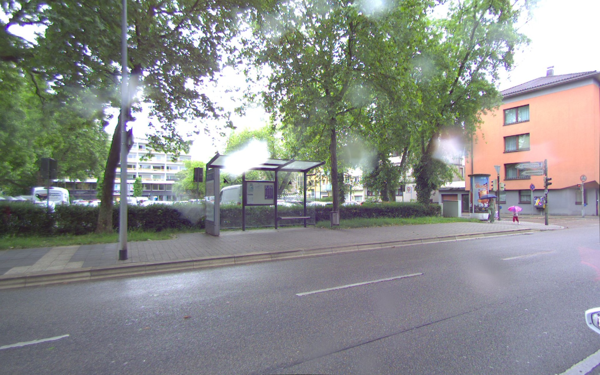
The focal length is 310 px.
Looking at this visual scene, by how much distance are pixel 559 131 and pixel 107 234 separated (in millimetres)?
35990

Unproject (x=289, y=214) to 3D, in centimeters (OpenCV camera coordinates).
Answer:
(-66, 126, 1616)

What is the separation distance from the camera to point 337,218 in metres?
15.0

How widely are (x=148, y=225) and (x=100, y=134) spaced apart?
46169mm

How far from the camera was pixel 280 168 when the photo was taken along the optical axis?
45.2ft

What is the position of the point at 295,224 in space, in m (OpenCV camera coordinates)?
(-0.32, 1.59, 14.81)

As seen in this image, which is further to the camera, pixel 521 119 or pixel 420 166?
pixel 521 119

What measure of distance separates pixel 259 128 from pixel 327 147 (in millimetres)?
25508

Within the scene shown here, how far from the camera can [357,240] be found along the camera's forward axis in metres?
9.89

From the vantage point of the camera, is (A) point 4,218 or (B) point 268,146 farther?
(B) point 268,146

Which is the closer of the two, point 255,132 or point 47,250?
point 47,250

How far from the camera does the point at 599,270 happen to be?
6255 millimetres

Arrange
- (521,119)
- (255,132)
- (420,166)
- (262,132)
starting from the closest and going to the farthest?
(420,166)
(521,119)
(262,132)
(255,132)

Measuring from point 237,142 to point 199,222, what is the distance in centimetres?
2926

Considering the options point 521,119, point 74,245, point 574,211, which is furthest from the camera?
point 521,119

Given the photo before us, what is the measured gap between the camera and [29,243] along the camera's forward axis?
838 centimetres

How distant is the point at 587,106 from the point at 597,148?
3789mm

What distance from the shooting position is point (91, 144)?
47465 millimetres

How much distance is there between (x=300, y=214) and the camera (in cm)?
1375

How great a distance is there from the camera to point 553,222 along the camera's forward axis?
1883 cm

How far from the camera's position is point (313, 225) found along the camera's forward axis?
45.5 feet

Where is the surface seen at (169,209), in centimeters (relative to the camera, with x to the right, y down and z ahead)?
(-559, 78, 1294)

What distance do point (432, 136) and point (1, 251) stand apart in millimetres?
21226
